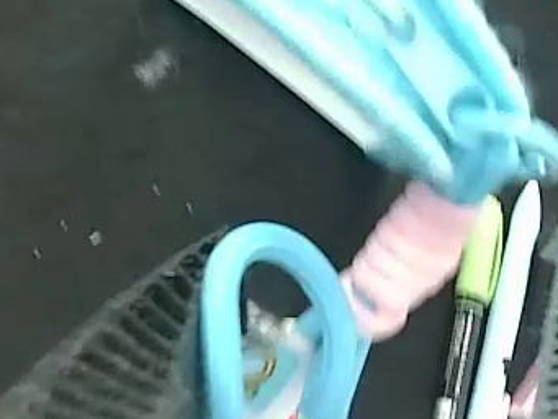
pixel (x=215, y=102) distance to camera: 29.0 centimeters
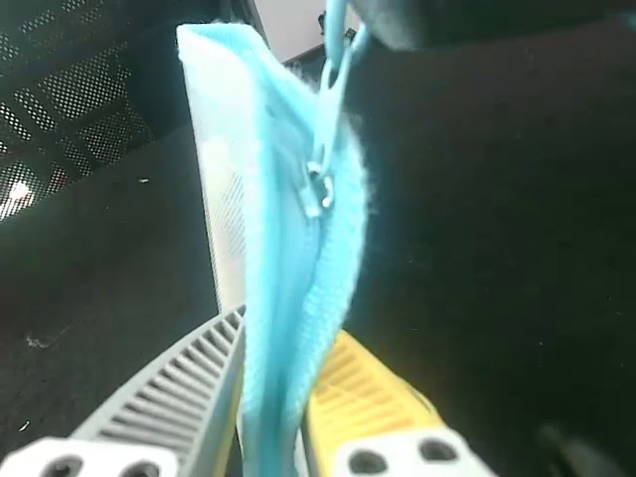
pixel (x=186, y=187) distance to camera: 43.9 centimeters
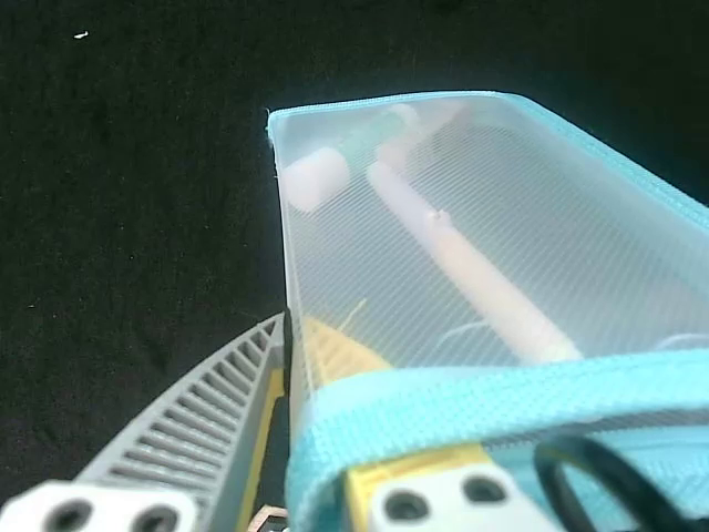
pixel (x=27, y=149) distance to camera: 27.9 centimeters
